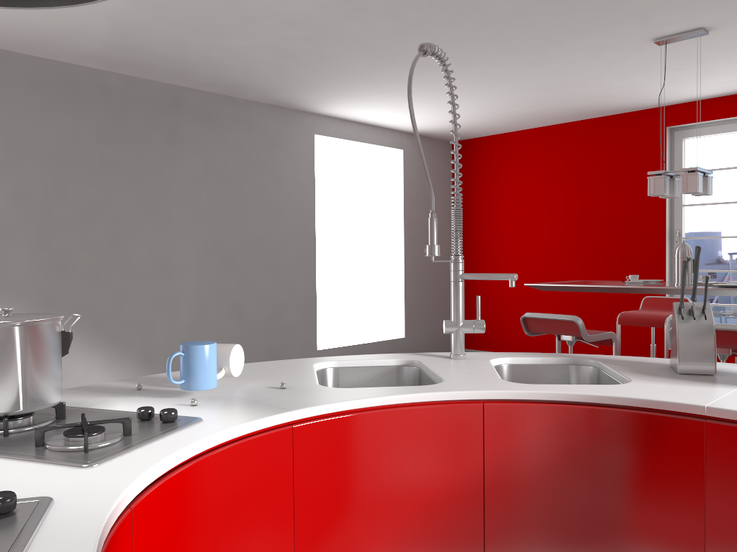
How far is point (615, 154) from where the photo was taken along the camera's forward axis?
20.8 feet

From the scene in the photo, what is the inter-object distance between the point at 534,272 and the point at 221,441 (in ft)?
20.5

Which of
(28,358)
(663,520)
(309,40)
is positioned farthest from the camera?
(309,40)

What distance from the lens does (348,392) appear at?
146 centimetres

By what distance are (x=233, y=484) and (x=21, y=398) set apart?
1.31 ft

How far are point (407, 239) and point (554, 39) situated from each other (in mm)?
3331

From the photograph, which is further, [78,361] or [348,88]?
[348,88]

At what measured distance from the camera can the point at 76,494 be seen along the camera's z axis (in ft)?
2.73

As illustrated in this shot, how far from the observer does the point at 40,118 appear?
4398mm

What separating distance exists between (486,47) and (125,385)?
3.56 m

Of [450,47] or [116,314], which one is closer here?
[450,47]

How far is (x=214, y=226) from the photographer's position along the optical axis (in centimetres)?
539

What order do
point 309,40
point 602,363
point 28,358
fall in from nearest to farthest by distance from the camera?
point 28,358 → point 602,363 → point 309,40

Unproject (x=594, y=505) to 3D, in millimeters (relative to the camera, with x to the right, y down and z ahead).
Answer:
(503, 511, 1418)

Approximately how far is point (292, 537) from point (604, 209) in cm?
587

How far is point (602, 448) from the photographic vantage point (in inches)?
55.5

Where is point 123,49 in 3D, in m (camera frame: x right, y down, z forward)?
(-1.64, -1.51, 4.26)

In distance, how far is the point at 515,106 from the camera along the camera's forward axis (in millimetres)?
5981

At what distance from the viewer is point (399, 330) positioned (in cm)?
721

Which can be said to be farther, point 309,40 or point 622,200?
point 622,200

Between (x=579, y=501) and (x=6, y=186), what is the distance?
4182 millimetres

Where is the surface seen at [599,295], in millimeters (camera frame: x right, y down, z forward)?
(2352, 202, 6507)

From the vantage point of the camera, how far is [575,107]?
6032 millimetres
